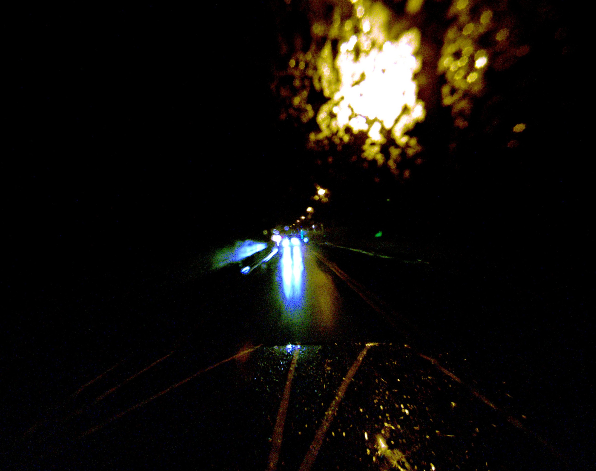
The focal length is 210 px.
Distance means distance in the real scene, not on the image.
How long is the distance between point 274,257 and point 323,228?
29.1 meters

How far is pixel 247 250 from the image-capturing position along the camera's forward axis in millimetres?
14774

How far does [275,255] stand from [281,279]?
9.66m

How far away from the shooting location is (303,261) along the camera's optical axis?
44.5 ft

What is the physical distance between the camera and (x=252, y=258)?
14.8 meters

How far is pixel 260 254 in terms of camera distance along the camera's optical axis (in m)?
18.0

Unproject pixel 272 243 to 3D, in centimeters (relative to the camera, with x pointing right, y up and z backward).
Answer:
(-443, -97, -3517)

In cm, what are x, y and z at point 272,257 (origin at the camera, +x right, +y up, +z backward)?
(-212, -154, -1649)

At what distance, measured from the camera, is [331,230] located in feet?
120

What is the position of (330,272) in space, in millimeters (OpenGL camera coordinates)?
(1418, -1553, -9417)

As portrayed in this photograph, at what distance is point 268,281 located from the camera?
7.93 meters

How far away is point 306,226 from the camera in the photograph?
67.6 m

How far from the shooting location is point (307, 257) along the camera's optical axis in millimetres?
16111

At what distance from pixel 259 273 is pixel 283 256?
764 centimetres

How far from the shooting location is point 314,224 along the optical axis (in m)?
52.3
